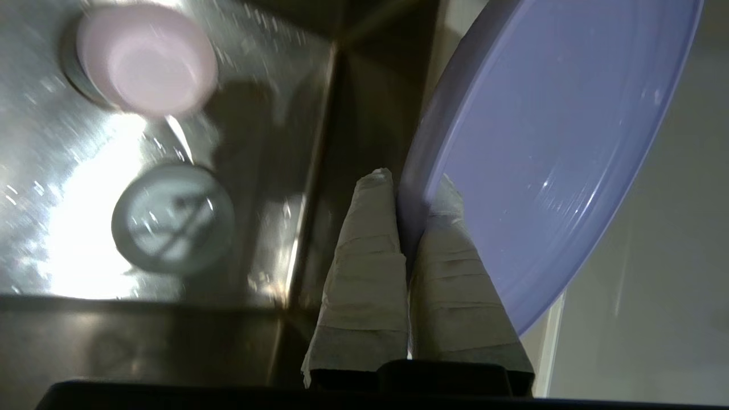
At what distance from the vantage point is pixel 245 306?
0.48 metres

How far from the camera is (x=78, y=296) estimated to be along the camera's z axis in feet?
1.32

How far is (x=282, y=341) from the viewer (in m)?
0.48

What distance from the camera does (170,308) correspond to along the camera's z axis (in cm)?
44.3

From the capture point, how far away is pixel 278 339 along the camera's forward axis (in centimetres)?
48.5

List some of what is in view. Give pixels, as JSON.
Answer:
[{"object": "lilac plate", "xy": [558, 142]}, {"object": "pink bowl", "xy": [146, 56]}]
